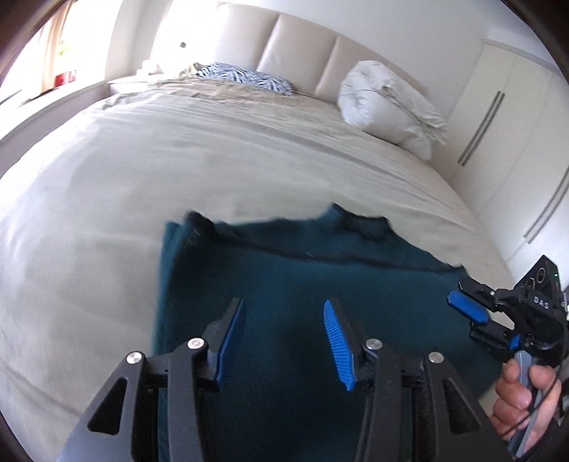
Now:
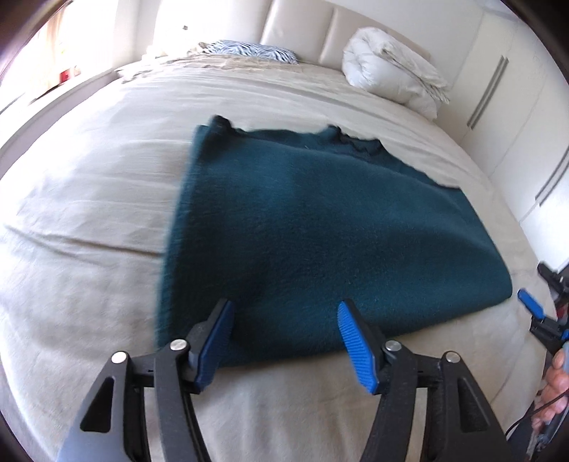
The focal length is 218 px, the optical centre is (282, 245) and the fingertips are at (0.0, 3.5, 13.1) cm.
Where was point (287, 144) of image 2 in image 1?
[283, 251]
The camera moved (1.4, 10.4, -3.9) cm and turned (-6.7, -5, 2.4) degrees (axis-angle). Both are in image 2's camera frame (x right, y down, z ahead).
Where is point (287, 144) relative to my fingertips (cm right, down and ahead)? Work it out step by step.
In image 1: (283, 251)
Lens distortion: too large to triangulate
Estimated depth ≈ 25.2 cm
Right of the camera ≈ 0.7 cm
Down from the camera ≈ -12.8 cm
Offset = (right, down, depth) − fingertips = (0.7, -12.8, 25.2) − (0.0, 3.5, 13.1) = (0.7, -16.3, 12.1) cm
Between the fingers? no
